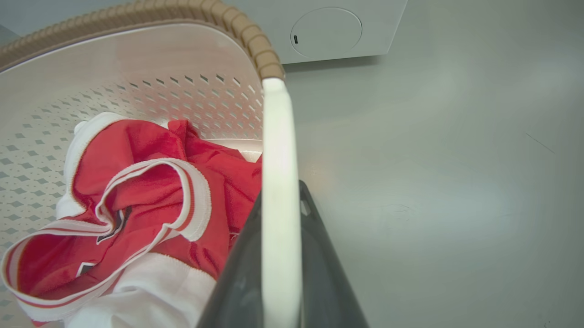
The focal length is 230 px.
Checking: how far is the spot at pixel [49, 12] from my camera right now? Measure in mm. The depth is 312 millimetres.
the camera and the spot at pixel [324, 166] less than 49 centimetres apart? yes
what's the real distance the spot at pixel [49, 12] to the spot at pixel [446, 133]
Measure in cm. Estimated: 57.4 centimetres.
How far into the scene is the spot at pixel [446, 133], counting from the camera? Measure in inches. Looks like 9.3 inches.
